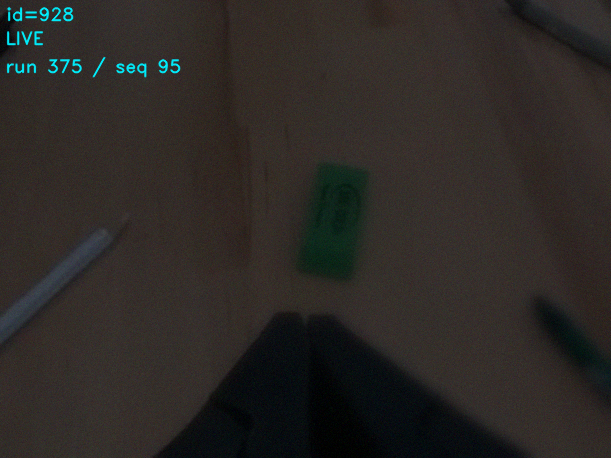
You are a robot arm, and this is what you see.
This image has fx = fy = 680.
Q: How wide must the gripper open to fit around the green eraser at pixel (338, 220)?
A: 2.1 centimeters
